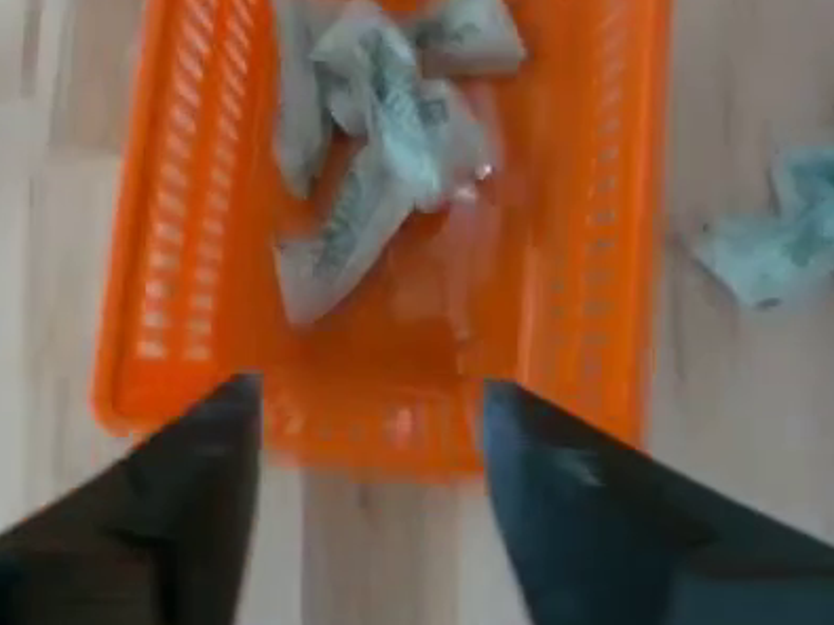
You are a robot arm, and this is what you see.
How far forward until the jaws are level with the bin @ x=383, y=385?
75 mm in the pointing direction.
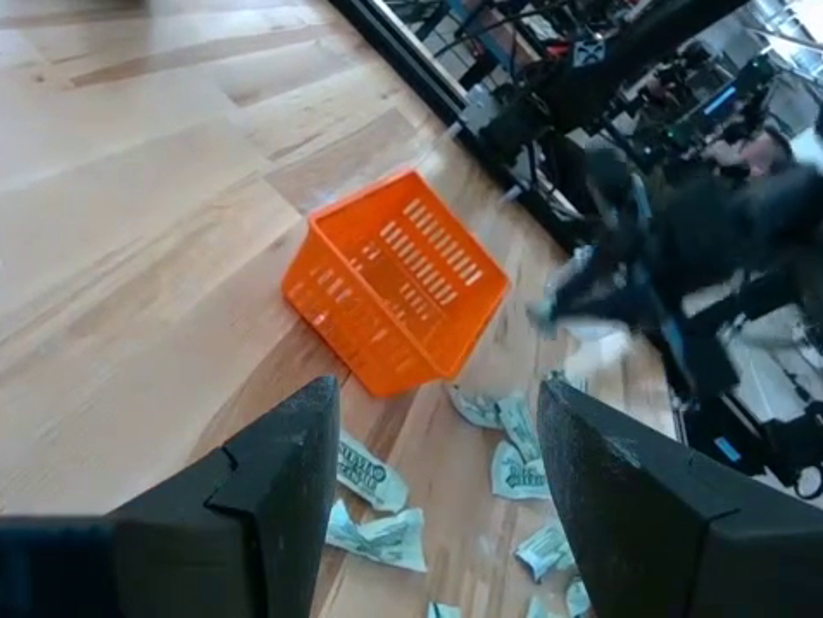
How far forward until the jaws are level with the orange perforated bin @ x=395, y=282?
304 mm in the pointing direction.
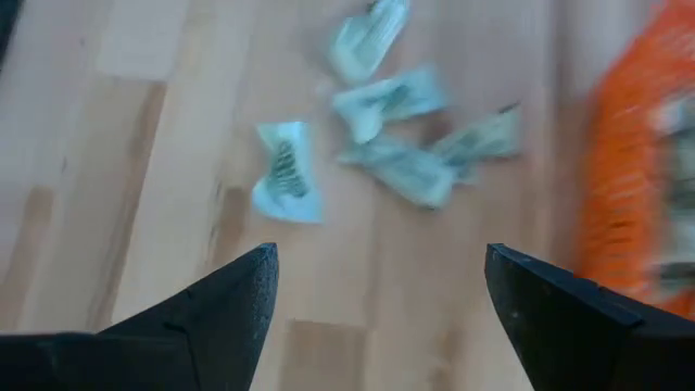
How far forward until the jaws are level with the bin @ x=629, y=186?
49 mm in the pointing direction.
